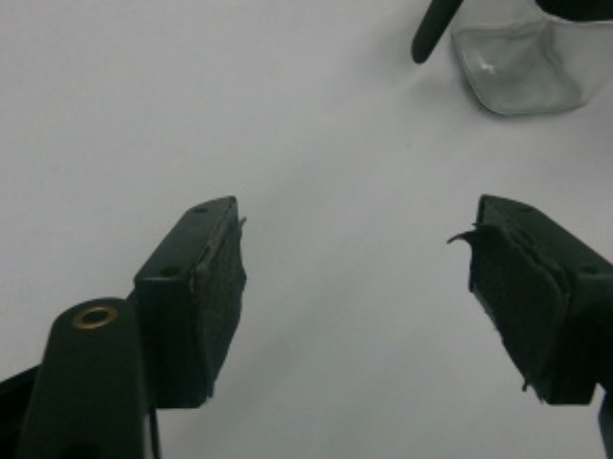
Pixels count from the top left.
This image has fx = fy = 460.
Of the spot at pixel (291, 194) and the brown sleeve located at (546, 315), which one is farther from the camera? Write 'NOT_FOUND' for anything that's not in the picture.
NOT_FOUND
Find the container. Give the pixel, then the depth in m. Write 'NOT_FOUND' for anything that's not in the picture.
(538, 57), 0.265 meters
